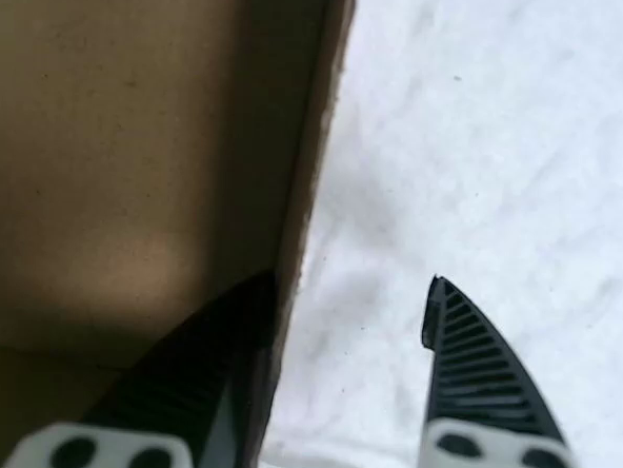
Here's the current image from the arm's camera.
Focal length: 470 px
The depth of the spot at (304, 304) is 0.140m.
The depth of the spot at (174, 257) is 0.135m.
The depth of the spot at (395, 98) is 0.124m.
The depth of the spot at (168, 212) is 0.132m.
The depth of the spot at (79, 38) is 0.124m.
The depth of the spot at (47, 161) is 0.132m.
